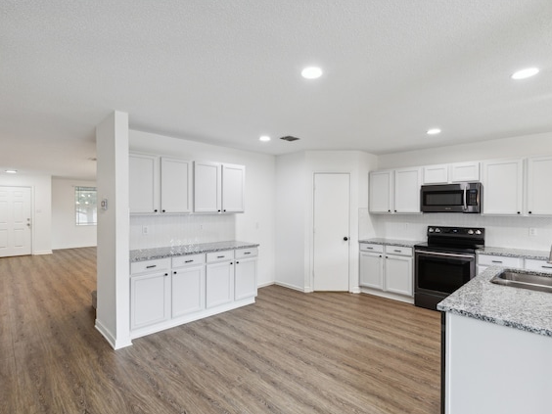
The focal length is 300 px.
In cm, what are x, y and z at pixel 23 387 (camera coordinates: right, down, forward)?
(-208, 148, 249)

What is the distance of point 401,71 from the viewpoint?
218 centimetres

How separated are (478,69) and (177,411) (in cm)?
331

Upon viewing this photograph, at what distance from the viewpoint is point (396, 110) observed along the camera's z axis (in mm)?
3031

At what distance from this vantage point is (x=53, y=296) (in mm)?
4988

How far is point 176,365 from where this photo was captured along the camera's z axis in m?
2.79

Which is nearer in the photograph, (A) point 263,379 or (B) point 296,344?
(A) point 263,379

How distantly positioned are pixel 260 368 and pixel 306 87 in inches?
99.2

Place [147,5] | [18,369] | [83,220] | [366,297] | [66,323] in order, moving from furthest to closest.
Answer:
1. [83,220]
2. [366,297]
3. [66,323]
4. [18,369]
5. [147,5]

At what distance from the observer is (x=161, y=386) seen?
2489 mm

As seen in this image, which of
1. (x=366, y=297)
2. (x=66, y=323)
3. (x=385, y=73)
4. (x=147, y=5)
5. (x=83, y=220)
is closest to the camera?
(x=147, y=5)

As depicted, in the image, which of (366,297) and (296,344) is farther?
(366,297)

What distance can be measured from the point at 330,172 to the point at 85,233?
365 inches

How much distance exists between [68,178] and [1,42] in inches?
373

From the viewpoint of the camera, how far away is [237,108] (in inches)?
118

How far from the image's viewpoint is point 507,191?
13.0 feet

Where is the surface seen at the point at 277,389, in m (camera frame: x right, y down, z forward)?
(0.01, 1.48, 2.43)

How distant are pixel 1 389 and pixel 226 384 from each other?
182 cm

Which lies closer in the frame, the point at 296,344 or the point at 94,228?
the point at 296,344

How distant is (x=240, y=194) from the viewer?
4674 mm

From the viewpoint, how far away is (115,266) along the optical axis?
3077 mm

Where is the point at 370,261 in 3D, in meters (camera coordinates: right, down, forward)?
(1.58, 0.92, 4.96)

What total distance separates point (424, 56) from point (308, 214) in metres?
3.47
